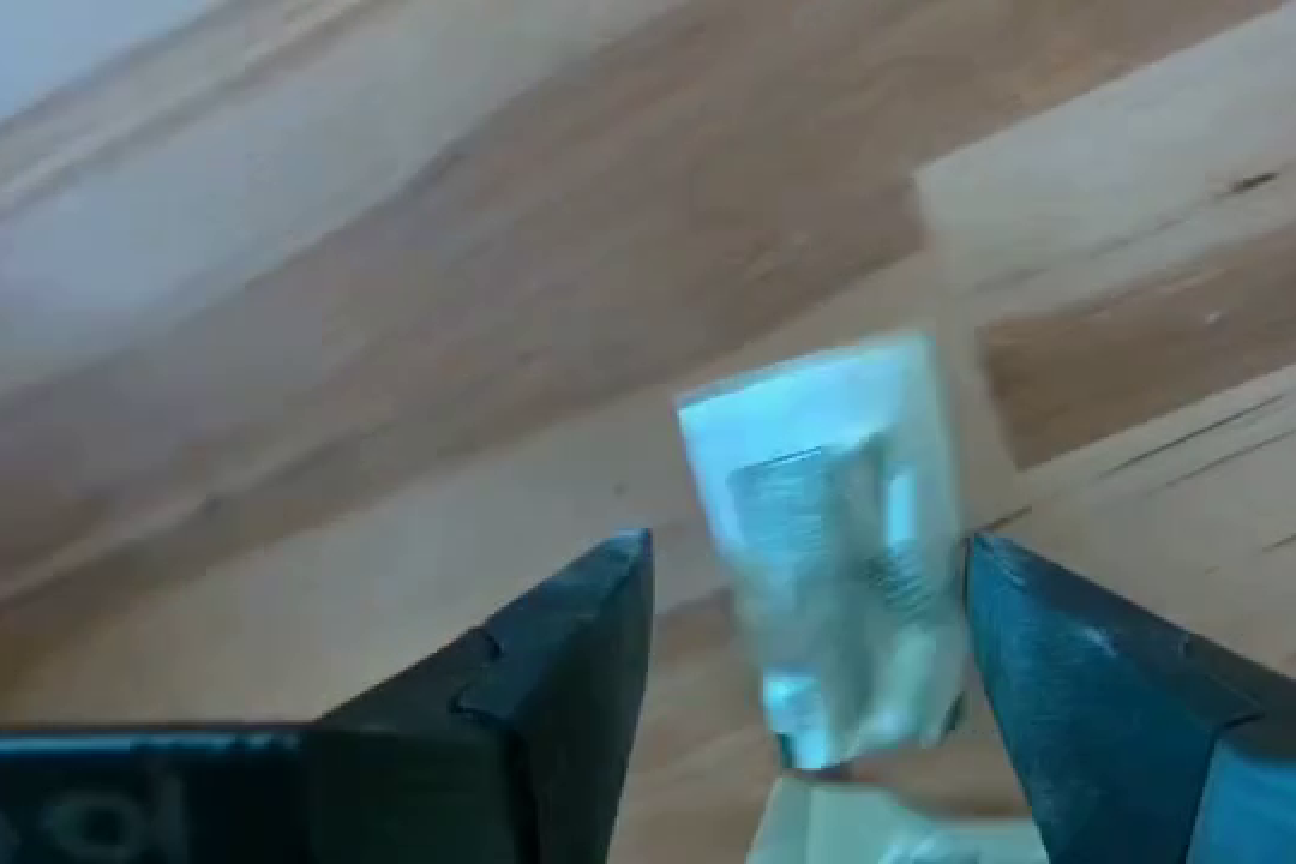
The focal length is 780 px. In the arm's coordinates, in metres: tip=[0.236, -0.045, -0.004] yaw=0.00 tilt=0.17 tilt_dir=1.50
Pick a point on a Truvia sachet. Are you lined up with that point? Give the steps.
Truvia sachet: pixel (817, 435)
Going straight down, the gripper lands at: (821, 574)
Error right in the picture ≈ -0.001 m
Error up in the picture ≈ 0.021 m
Picture right, in the arm's axes = (cos(yaw), sin(yaw)) = (cos(0.00), sin(0.00)) = (1.000, 0.000)
Picture up, in the arm's axes = (-sin(yaw), cos(yaw)) = (0.000, 1.000)
Move = error right × picture right + error up × picture up = -0.001 × (1.000, 0.000) + 0.021 × (0.000, 1.000) = (-0.001, 0.021) m
New position = tip + move = (0.236, -0.045) + (-0.001, 0.021) = (0.235, -0.024) m
Length of the move = √((-0.001)² + 0.021²) = 0.021 m
Lined up (within 0.02 m)? 0.021 ≥ 0.02, so no
